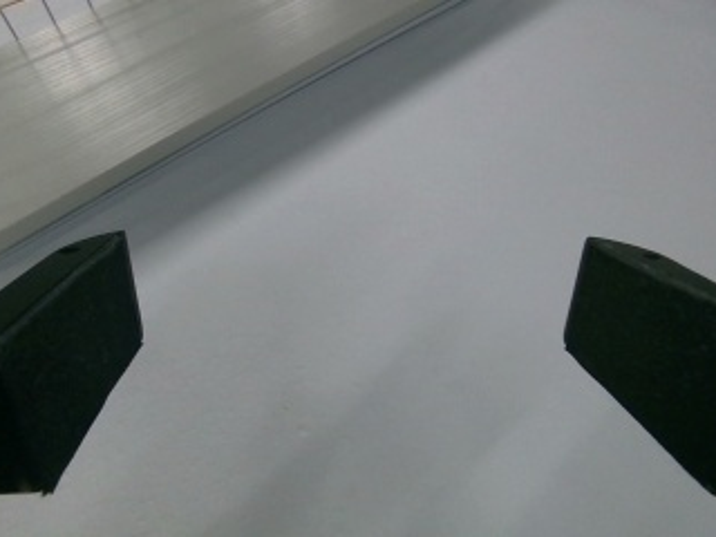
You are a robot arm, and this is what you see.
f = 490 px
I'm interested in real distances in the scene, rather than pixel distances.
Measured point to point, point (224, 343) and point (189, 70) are 16 cm apart.
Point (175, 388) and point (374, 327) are 8 cm apart.
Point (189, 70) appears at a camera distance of 26 cm.
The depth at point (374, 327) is 18 cm.
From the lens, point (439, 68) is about 28 cm away.
